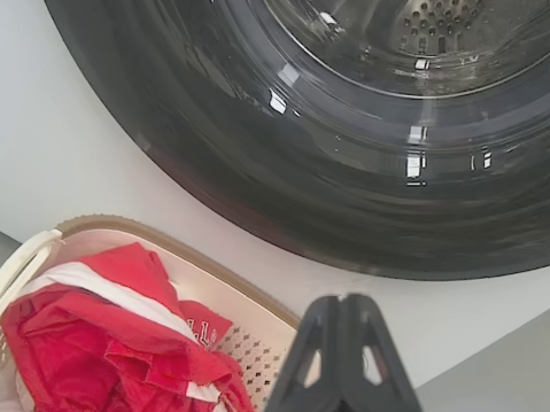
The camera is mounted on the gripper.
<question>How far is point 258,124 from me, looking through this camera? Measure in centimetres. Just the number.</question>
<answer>41.3</answer>
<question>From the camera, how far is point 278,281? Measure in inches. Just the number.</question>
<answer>21.3</answer>
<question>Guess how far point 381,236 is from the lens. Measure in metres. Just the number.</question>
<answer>0.433</answer>
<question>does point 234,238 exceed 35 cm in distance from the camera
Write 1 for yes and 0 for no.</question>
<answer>1</answer>
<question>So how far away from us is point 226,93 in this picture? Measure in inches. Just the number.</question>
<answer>15.9</answer>
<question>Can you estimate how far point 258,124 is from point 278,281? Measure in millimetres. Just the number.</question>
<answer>185</answer>
